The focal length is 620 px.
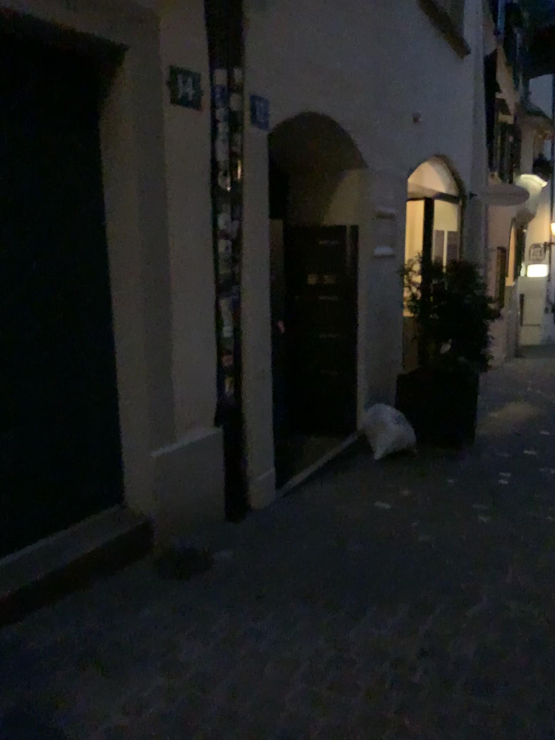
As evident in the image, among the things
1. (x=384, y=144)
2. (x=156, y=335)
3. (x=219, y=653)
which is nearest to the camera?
(x=219, y=653)

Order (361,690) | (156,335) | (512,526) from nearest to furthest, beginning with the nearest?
(361,690), (156,335), (512,526)

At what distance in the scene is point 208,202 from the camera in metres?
3.00

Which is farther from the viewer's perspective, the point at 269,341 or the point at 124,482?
the point at 269,341

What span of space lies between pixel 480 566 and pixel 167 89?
8.64 feet

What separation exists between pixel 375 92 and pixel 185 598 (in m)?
3.84

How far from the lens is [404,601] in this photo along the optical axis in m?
2.57

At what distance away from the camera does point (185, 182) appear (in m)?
2.86

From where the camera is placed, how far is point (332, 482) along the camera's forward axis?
13.8 ft

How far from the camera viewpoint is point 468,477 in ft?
14.7

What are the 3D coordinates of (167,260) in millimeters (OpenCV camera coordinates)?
(-491, -459, 2795)

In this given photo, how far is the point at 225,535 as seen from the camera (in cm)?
317

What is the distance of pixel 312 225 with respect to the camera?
4953mm

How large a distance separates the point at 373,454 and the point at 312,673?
2947 millimetres

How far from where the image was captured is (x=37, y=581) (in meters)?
2.41

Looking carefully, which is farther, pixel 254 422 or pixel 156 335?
pixel 254 422

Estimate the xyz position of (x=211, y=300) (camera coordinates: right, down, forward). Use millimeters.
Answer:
(-328, -308, 3107)

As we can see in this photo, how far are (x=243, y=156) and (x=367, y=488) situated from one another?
2254mm

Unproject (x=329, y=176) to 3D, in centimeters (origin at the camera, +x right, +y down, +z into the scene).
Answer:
(42, -146, 488)

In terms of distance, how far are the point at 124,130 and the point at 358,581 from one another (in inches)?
86.4

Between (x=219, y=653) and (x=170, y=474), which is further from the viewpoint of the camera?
(x=170, y=474)

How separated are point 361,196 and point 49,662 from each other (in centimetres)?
387

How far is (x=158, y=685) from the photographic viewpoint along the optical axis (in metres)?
1.98
